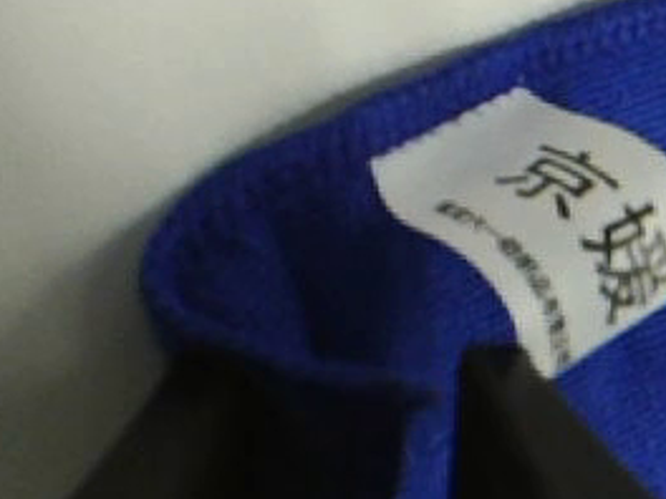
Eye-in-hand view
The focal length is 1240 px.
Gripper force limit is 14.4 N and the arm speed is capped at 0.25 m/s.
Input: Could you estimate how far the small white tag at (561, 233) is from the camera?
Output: 5.0 inches.
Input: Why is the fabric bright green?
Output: The fabric is not green; it is blue.
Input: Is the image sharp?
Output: No, the image is soft and somewhat blurry.
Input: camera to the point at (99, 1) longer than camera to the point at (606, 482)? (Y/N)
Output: Y.
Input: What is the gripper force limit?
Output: The gripper force limit is 14.4 N.
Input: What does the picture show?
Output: A close-up of blue fabric with a white label bearing Chinese characters, lying on a pale surface, with dark gripper fingers at the bottom edge.
